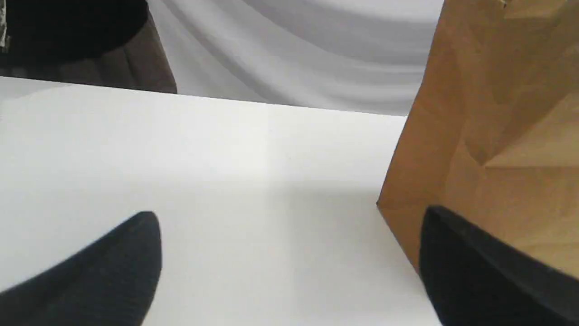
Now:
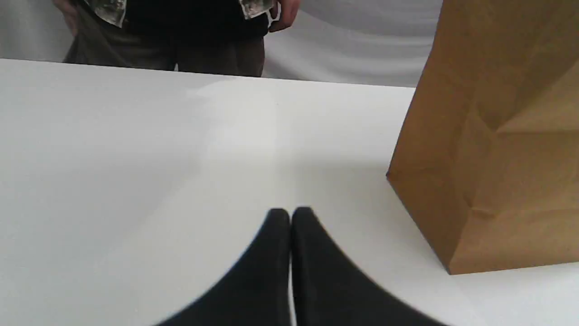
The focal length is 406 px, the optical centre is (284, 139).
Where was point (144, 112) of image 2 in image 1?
[136, 134]
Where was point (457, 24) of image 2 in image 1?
[446, 60]
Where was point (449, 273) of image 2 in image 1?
hidden
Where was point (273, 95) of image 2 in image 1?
[265, 120]
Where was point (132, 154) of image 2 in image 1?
[122, 177]
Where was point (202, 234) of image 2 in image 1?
[191, 261]
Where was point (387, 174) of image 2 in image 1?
[377, 202]
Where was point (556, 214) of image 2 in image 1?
[542, 248]
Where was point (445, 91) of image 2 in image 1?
[435, 124]
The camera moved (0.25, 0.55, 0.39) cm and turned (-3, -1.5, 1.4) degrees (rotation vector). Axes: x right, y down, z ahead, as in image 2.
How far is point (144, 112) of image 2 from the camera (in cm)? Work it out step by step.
Same point in image 1: (136, 134)
Lens distortion: small
With the camera's turn undone = (136, 134) rotated by (3, 1.5, -1.4) degrees = (147, 116)
Shift in y = 116 - 112 = 4 px, too small to triangulate
Estimated depth ~ 54.3 cm
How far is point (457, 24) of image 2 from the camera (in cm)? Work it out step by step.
Same point in image 1: (446, 60)
Lens distortion: small
With the camera's turn undone = (446, 60) rotated by (3, 1.5, -1.4) degrees = (458, 33)
Shift in y = 33 - 24 = 9 px, too small to triangulate
Estimated depth ~ 31.4 cm
